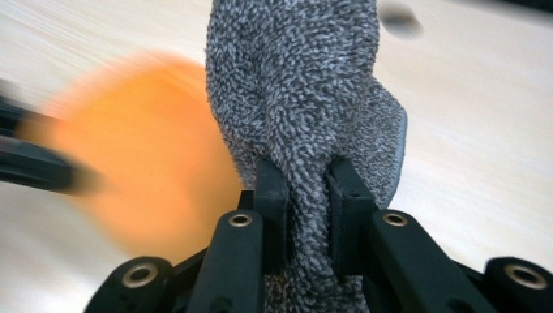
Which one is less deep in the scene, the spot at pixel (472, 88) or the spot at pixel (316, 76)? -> The spot at pixel (316, 76)
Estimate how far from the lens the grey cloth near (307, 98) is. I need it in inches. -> Approximately 3.3 inches
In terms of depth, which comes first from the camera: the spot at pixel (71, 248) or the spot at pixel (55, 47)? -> The spot at pixel (71, 248)
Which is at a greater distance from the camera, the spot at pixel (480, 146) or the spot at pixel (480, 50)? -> The spot at pixel (480, 50)
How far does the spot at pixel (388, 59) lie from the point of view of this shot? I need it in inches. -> Approximately 12.7 inches
